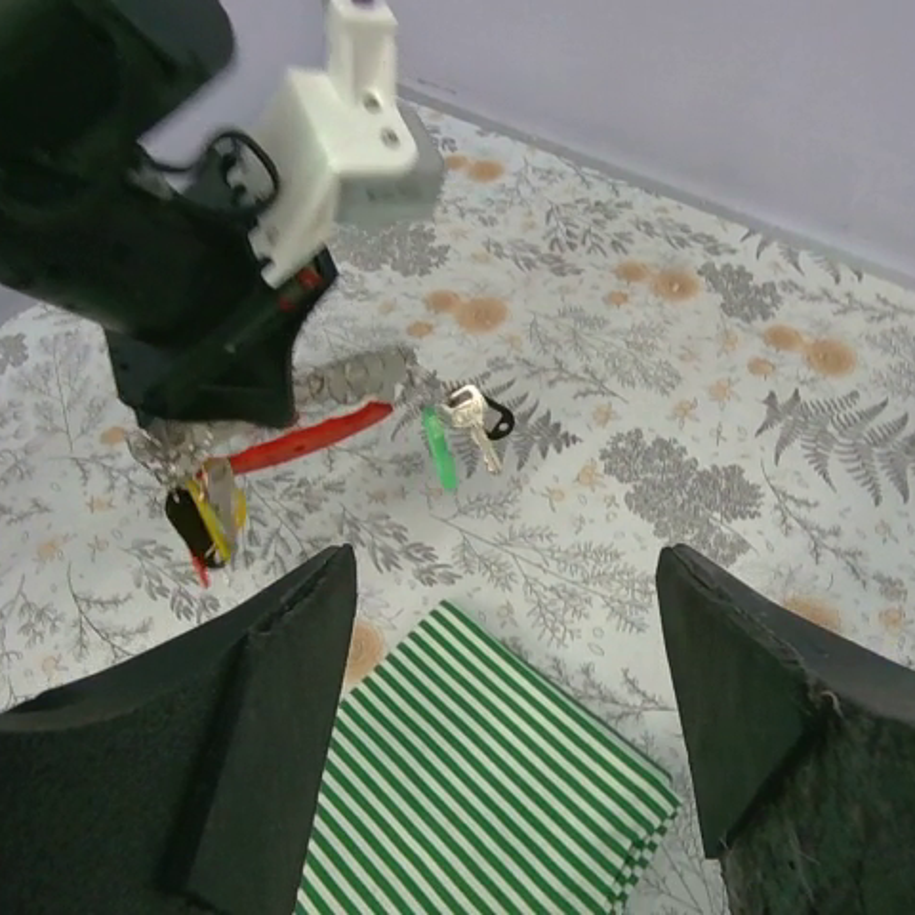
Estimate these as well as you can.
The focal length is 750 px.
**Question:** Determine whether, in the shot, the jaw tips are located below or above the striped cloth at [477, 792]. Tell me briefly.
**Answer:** In the shot, the jaw tips are above the striped cloth at [477, 792].

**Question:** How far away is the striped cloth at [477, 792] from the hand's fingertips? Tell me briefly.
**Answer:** The distance separating the striped cloth at [477, 792] from the fingertips is 31 cm.

